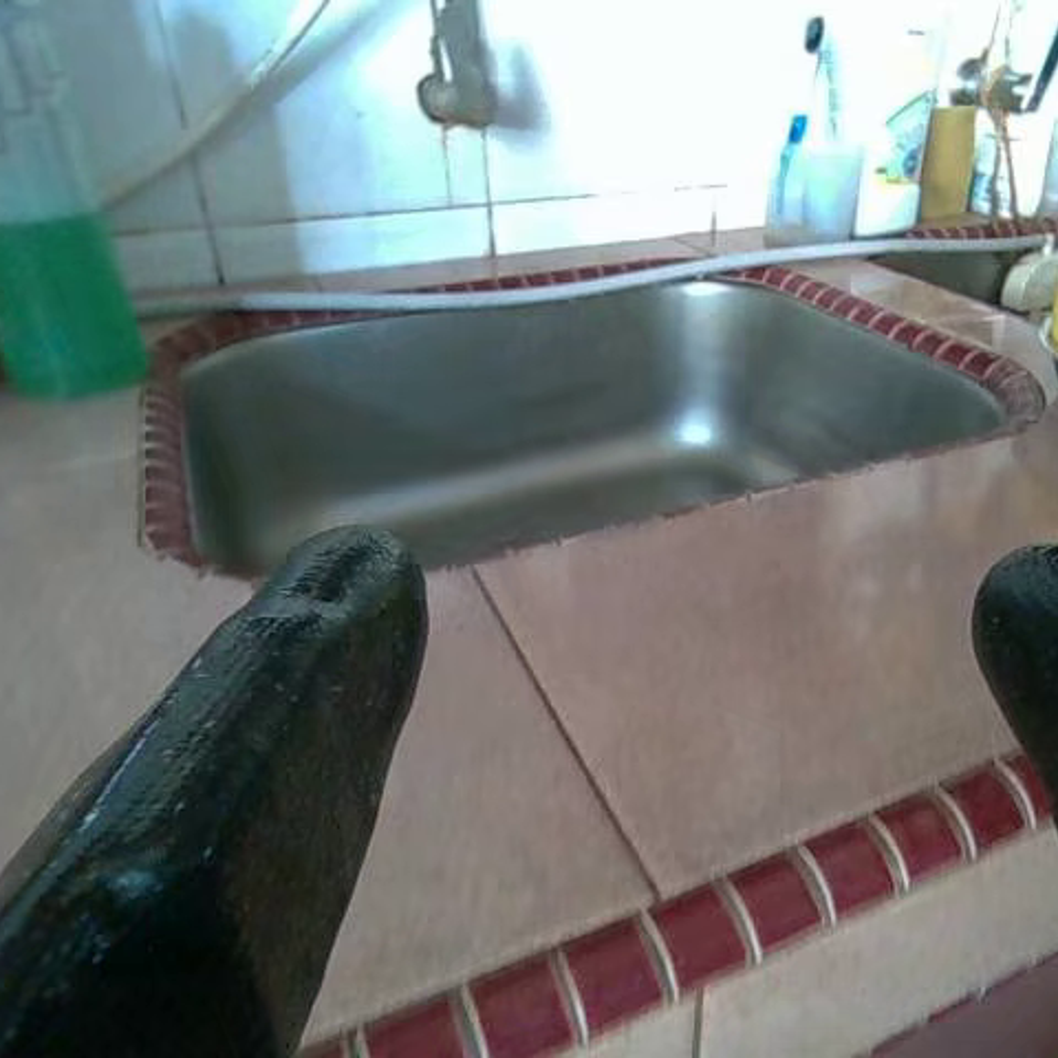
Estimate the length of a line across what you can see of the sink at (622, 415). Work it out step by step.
Actual size ≈ 43.4 cm
Edges: (144, 456), (1035, 380)
Apparent size = √((1035 − 144)² + (456 − 380)²) = 894 px
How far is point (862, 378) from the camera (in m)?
0.579
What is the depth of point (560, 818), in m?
0.213
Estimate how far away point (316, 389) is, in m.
0.578
